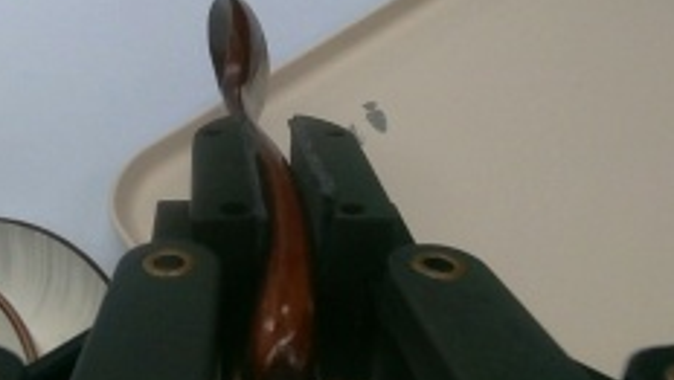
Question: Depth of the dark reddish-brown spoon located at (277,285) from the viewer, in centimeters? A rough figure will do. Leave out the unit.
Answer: 8

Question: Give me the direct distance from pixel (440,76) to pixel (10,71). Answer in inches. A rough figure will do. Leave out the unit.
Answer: 9

